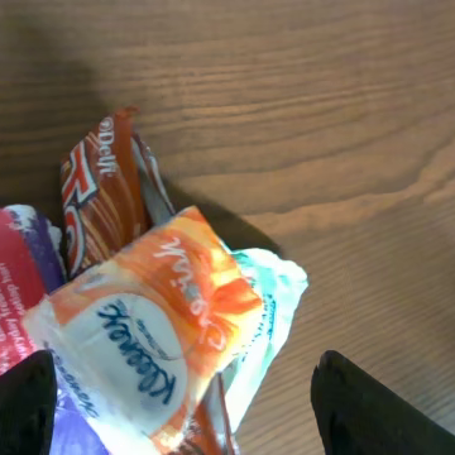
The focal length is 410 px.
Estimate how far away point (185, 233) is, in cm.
14.2
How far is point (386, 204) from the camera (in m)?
0.27
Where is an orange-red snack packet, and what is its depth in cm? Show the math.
Position in the image: (145, 326)
Opposite edges: (108, 261), (200, 401)
Apparent size = √((200 − 108)² + (401 − 261)²) = 168 px
Real size ≈ 4.8 cm
Depth = focal length × real size / apparent size = 410 × 4.8 / 168 = 11.7 cm
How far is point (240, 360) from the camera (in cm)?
17.1
